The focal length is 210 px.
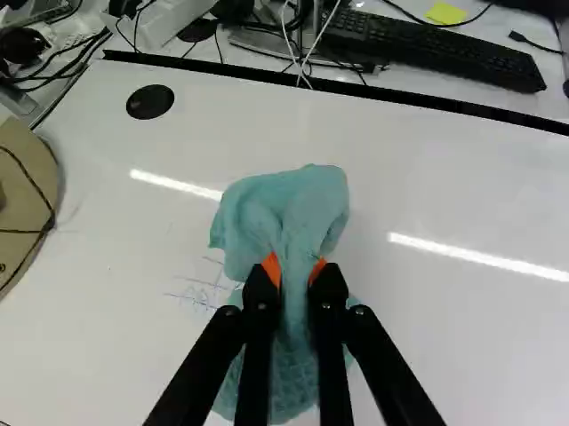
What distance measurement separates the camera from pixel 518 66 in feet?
1.278

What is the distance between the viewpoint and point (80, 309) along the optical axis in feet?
0.887

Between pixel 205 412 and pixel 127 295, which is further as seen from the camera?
pixel 127 295

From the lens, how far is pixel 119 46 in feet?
1.461

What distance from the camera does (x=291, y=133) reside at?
0.371m

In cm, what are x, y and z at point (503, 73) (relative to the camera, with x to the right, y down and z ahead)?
(40.1, -28.0, 38.5)

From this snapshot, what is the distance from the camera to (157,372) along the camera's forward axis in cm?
24.6

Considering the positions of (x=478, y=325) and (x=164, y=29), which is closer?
(x=478, y=325)

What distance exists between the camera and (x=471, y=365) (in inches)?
9.71

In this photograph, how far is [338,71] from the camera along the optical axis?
16.39 inches

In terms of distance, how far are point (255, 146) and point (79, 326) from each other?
1.149 feet

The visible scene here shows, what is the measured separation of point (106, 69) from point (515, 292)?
2.689 ft

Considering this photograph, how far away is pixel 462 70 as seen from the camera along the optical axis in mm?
402

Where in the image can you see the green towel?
[282,214]

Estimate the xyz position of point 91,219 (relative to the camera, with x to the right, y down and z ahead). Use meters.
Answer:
(-0.304, -0.001, 0.315)

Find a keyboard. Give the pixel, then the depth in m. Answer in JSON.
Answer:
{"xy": [427, 48], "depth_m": 0.397}

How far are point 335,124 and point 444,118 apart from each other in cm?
19.8

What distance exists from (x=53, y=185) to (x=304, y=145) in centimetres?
40.7

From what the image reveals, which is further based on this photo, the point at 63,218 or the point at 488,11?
the point at 488,11
